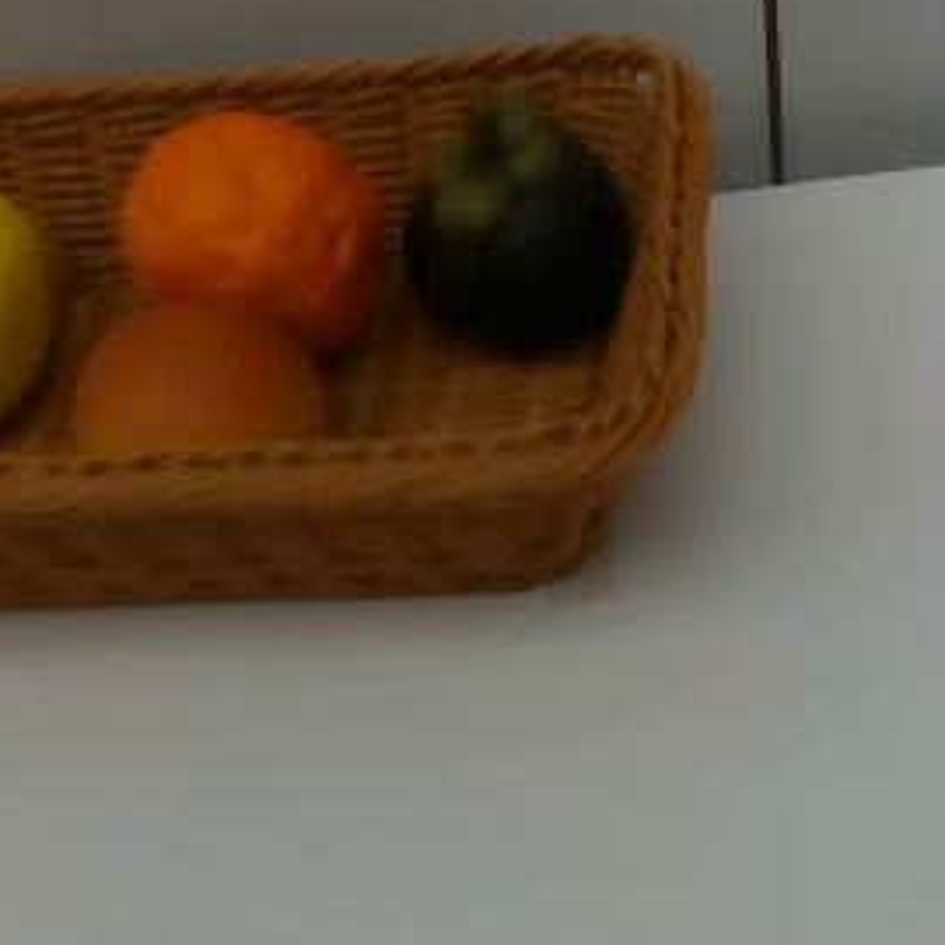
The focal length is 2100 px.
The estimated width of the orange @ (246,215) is 70 millimeters.
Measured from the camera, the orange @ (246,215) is 584 millimeters away.
